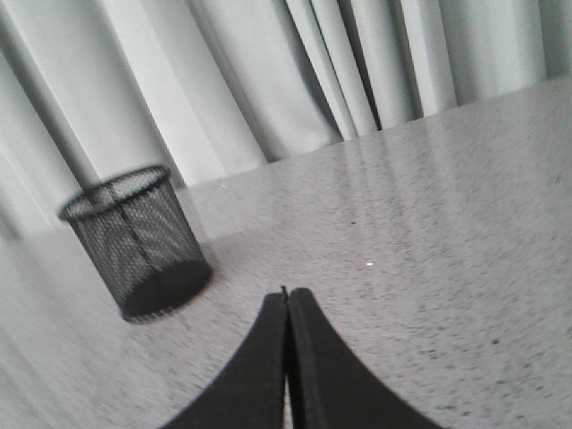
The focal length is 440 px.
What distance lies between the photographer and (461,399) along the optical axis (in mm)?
185

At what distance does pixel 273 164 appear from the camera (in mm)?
601

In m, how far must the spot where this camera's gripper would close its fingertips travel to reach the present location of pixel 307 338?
0.03

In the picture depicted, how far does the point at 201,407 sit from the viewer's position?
0.07 m

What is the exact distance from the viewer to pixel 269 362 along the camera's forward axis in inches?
3.11

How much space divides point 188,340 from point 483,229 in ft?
0.69

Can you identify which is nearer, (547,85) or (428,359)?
(428,359)

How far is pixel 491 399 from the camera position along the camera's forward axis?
0.591ft

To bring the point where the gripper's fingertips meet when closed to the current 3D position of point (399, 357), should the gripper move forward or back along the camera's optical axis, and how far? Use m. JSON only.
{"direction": "forward", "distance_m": 0.099}

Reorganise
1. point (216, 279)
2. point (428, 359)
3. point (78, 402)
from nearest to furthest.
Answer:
point (428, 359) < point (78, 402) < point (216, 279)

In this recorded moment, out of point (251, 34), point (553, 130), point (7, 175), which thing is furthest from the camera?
point (7, 175)

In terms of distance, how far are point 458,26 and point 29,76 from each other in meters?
0.59

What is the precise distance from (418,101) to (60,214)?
1.509 feet

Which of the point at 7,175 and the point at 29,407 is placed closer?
the point at 29,407

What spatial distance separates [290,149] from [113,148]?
0.26 meters

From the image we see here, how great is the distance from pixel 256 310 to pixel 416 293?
107 mm

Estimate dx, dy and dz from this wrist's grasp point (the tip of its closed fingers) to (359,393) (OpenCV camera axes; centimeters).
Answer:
(1.0, -0.3, -4.9)

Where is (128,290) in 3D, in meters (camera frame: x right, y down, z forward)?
(-0.119, 0.063, 0.326)

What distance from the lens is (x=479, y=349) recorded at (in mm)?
205

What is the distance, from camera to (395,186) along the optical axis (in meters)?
0.40

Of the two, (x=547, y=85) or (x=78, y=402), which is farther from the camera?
(x=547, y=85)

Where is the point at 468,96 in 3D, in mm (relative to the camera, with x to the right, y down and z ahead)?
(243, -148, 597)

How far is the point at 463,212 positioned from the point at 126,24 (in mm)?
478

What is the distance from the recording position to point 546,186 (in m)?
0.32

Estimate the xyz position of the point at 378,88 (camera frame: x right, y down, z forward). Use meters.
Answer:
(0.118, -0.153, 0.579)

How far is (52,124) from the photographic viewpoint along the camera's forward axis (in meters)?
0.65

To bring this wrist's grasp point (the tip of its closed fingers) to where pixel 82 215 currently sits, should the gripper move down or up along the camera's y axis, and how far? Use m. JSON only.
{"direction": "up", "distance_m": 0.025}
